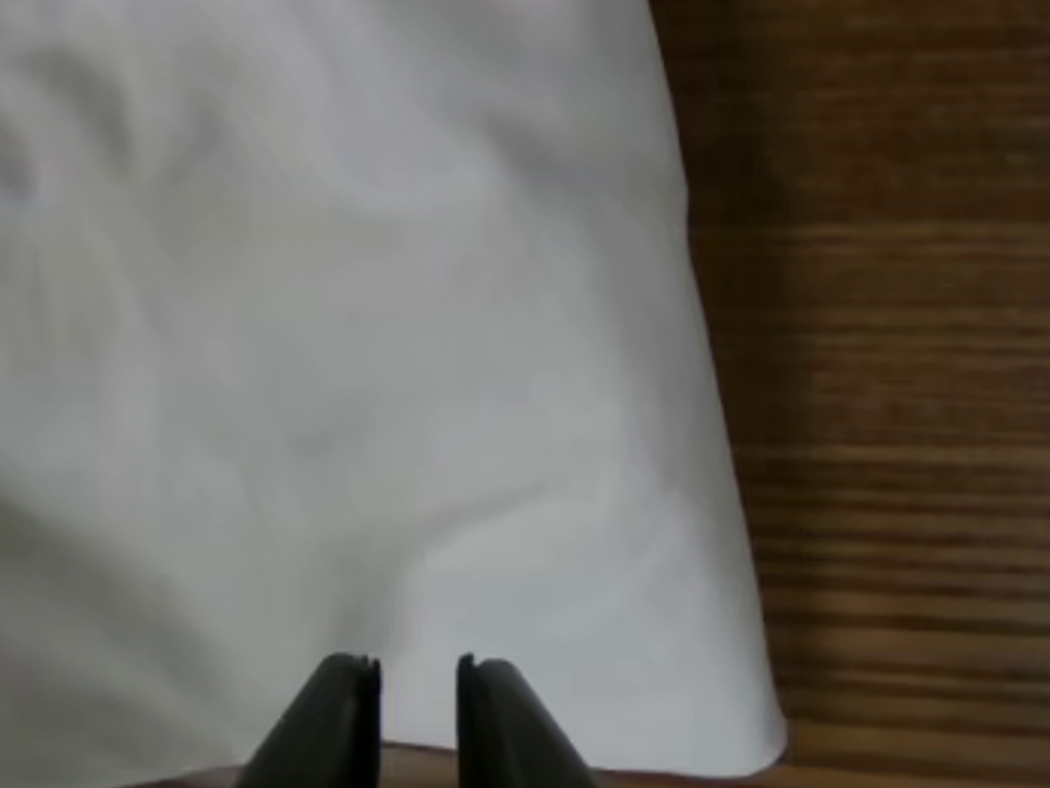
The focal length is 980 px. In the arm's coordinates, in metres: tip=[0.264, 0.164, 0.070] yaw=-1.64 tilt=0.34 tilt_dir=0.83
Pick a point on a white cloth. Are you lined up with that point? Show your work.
White cloth: at (113, 116)
Where the gripper would land: (533, 464)
Gap right in the picture ≈ -0.078 m
Gap up in the picture ≈ 0.057 m
Picture right, in the arm's axes = (cos(yaw), sin(yaw)) = (cos(-1.64), sin(-1.64)) = (-0.069, -0.998)
Picture up, in the arm's axes = (-sin(yaw), cos(yaw)) = (0.998, -0.069)
Move = gap right * picture right + gap up * picture up = -0.078 * (-0.069, -0.998) + 0.057 * (0.998, -0.069) = (0.062, 0.074) m
Goal = tip + move = (0.264, 0.164) + (0.062, 0.074) = (0.326, 0.238) m
Distance to move = sqrt(0.062^2 + 0.074^2) = 0.097 m
Lined up (within 0.02 m)? 0.097 >= 0.02, so no
